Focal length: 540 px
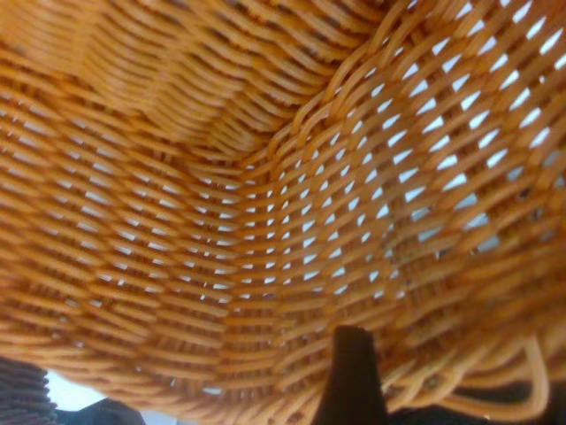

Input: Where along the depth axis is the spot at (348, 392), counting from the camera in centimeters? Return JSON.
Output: {"value_cm": 9.5}
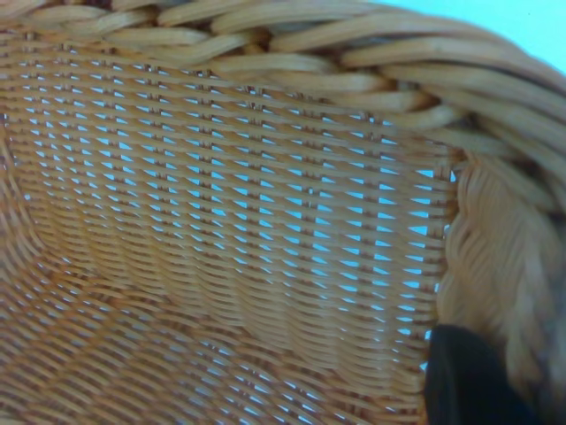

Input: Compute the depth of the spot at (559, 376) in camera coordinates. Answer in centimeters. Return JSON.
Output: {"value_cm": 10.6}
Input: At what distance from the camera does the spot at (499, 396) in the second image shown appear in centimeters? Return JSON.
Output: {"value_cm": 9.3}
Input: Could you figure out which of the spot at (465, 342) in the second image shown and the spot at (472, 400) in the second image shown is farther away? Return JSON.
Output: {"value": "spot at (465, 342) in the second image shown"}
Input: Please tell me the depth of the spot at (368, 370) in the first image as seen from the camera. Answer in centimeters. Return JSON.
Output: {"value_cm": 10.2}
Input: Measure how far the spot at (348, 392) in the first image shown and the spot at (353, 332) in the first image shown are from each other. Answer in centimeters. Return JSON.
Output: {"value_cm": 2.4}
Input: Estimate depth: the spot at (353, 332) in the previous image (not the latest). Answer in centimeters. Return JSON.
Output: {"value_cm": 11.8}
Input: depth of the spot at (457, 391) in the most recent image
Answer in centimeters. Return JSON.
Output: {"value_cm": 9.6}
